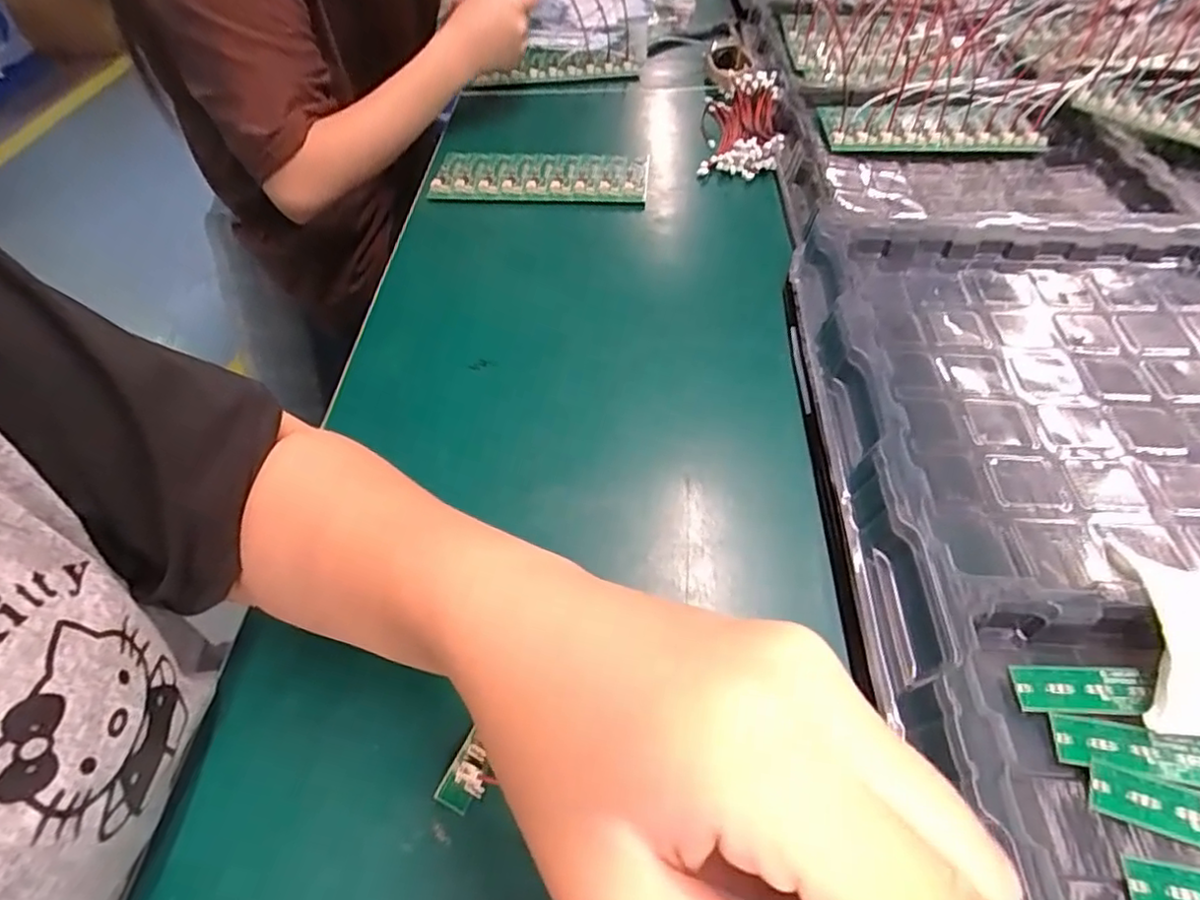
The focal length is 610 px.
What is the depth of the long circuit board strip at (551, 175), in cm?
57.1
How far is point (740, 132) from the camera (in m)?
0.590
